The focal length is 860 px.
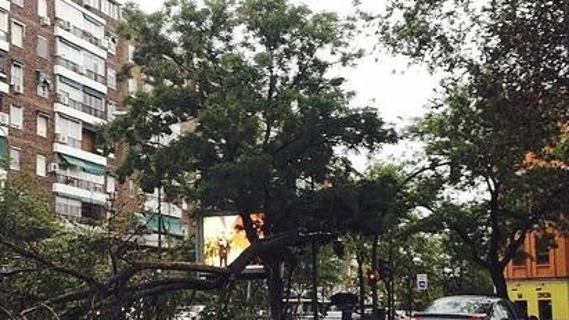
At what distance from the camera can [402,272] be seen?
215 ft

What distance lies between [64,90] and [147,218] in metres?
39.2

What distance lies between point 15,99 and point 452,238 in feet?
93.2

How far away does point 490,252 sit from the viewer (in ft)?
117

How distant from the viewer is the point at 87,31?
205ft

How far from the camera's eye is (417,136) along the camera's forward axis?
36100 mm

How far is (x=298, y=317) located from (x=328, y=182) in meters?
5.70

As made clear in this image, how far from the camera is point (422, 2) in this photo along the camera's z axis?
18.6 meters

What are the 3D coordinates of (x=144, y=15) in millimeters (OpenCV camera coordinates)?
(-4802, -4945, 29320)

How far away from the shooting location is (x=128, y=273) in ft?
56.8

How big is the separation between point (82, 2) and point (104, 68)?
16.9ft

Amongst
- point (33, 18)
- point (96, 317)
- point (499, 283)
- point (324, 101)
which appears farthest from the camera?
point (33, 18)

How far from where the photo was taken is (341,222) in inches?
1106

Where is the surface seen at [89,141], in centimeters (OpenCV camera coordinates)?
(-1413, -132, 6126)

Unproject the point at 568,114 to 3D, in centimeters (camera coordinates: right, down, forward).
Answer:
(378, -60, 1177)

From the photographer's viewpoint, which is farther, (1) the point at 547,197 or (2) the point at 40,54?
(2) the point at 40,54

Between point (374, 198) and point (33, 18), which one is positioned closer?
point (374, 198)

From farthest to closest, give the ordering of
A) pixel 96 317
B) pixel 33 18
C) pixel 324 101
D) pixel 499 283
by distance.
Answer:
1. pixel 33 18
2. pixel 499 283
3. pixel 324 101
4. pixel 96 317

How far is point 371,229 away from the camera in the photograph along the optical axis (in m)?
28.5

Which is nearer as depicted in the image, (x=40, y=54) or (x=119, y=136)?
(x=119, y=136)

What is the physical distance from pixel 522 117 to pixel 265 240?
31.7ft

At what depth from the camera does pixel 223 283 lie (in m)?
19.0

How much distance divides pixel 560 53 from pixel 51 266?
35.0 ft
